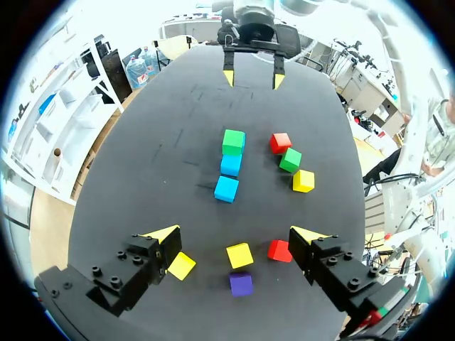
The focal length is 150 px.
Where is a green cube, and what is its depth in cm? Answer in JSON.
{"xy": [289, 163], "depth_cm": 25.5}
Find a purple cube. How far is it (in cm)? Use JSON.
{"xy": [240, 280], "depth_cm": 16.9}
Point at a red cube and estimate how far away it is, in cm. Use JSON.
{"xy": [279, 252], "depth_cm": 18.9}
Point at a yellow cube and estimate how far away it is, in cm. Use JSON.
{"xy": [239, 253], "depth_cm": 18.6}
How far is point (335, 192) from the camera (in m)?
0.269
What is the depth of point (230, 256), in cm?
18.3
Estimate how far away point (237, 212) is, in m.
0.239
